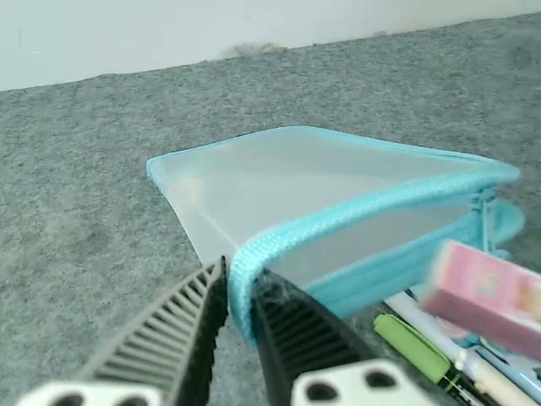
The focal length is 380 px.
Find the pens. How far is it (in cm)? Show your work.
Pixel: (416, 345)
Opposite edges: (424, 374), (442, 353)
Size in the image = √((442 − 424)² + (374 − 353)²) = 28 px
Actual size ≈ 1.5 cm
Depth = focal length × actual size ÷ size in the image = 380 × 1.5 ÷ 28 = 20.4 cm
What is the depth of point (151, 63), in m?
0.46
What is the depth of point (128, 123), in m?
0.40
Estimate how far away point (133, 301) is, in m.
0.25
